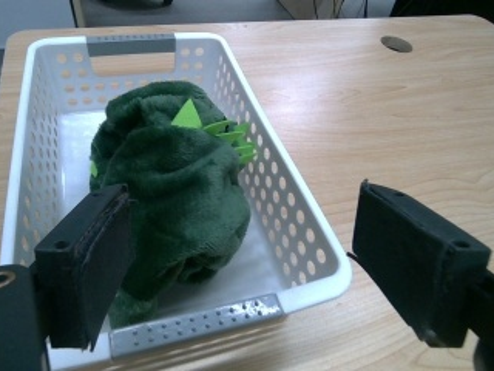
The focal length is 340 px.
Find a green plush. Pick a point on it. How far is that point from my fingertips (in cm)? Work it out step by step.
Where the fingertips would meet: at (237, 207), depth ≈ 11.4 cm
Green plush: at (161, 152), depth ≈ 18.5 cm
Forward = object depth - fingertip depth = 18.5 - 11.4 = 7.1 cm
Right of the fingertips ≈ -3.6 cm
Down from the fingertips ≈ -2.6 cm
Distance = sqrt(forward^2 + right^2 + down^2) = sqrt(7.1^2 + (-3.6)^2 + (-2.6)^2) = 8.4 cm
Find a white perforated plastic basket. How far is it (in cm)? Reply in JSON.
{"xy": [286, 272], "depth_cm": 23.8}
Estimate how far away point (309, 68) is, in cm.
43.9
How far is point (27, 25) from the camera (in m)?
1.239
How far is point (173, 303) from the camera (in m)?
0.230
